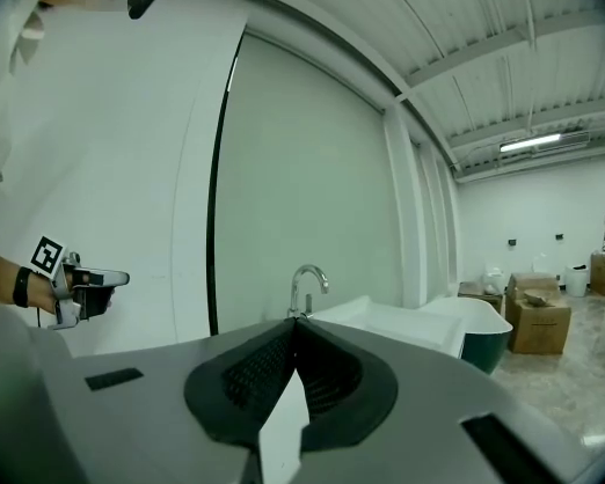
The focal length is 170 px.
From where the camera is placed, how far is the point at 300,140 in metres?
0.919

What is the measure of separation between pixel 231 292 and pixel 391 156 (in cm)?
188.6

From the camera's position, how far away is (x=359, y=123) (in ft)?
4.383

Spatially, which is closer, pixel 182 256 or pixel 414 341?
pixel 182 256

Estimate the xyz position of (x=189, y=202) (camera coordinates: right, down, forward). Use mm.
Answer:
(-319, -111, 435)

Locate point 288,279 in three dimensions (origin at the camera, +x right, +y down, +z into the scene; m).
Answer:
(-0.066, 0.173, 0.790)

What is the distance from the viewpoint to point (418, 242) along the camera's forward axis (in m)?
1.406

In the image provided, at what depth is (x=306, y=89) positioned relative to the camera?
0.988 meters

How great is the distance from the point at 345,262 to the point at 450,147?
3126 millimetres

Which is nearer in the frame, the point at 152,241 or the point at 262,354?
the point at 262,354

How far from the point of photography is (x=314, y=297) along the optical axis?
2.891 feet

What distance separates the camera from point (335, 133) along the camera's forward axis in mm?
1119

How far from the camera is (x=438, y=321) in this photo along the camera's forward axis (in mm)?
578

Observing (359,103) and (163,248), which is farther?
(359,103)

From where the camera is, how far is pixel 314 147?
0.980 meters

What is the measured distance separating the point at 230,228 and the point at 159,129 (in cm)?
42.0

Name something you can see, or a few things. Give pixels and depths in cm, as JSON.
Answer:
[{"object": "chrome faucet", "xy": [293, 294], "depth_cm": 55.3}]

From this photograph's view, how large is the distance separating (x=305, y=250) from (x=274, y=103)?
2.798 ft
